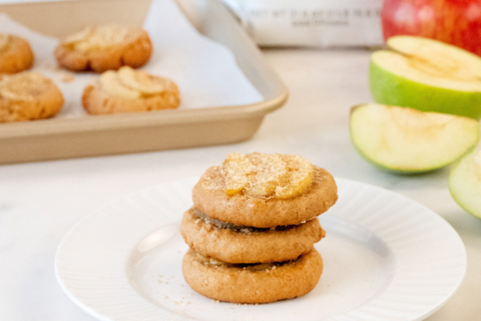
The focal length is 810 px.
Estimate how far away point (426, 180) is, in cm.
50.4
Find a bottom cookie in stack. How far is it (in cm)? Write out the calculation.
Position in the image: (252, 278)
Opposite edges: (185, 278), (320, 275)
Span in the image = sqrt((320 - 185)**2 + (278 - 275)**2) = 135 px
Physical span ~ 6.2 cm
Depth = focal length * physical span / span in the image = 810 * 6.2 / 135 = 37.2 cm
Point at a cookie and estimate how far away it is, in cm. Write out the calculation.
Position in the image: (267, 205)
Opposite edges: (193, 192), (336, 191)
Span in the image = sqrt((336 - 193)**2 + (192 - 191)**2) = 143 px
Physical span ~ 6.6 cm
Depth = focal length * physical span / span in the image = 810 * 6.6 / 143 = 37.4 cm
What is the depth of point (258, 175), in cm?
38.3
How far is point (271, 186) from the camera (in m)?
0.372
